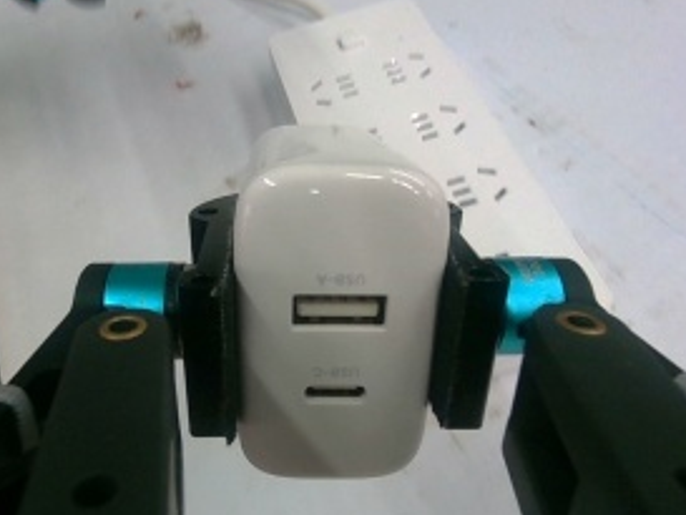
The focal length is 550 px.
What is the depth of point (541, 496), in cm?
7.3
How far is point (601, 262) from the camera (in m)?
0.234
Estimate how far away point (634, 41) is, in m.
0.299
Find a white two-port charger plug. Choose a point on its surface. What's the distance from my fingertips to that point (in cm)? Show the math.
Where the fingertips would meet: pixel (318, 310), depth ≈ 11.2 cm
White two-port charger plug: pixel (340, 229), depth ≈ 8.7 cm
Forward = object depth - fingertip depth = 8.7 - 11.2 = -2.5 cm
Right of the fingertips ≈ 0.1 cm
Down from the fingertips ≈ -1.5 cm
Total distance = √(forward² + right² + down²) = √((-2.5)² + 0.1² + (-1.5)²) = 2.9 cm
